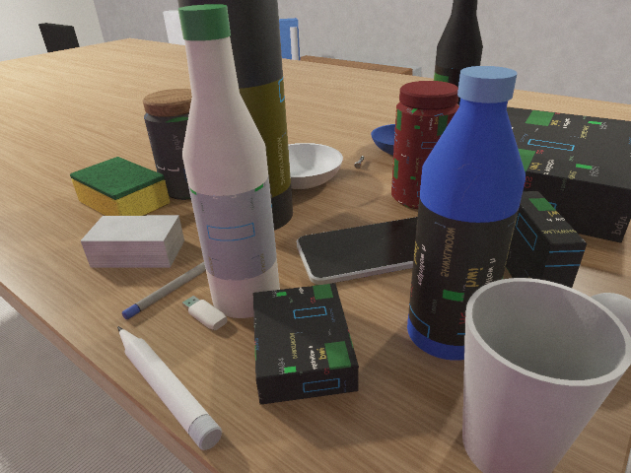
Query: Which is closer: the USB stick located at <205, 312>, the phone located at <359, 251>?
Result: The USB stick.
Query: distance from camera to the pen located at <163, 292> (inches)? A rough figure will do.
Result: 16 inches.
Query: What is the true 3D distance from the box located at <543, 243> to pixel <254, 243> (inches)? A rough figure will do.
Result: 9 inches.
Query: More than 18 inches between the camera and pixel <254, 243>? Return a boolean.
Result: False
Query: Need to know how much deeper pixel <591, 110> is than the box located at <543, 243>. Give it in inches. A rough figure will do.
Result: 17 inches.
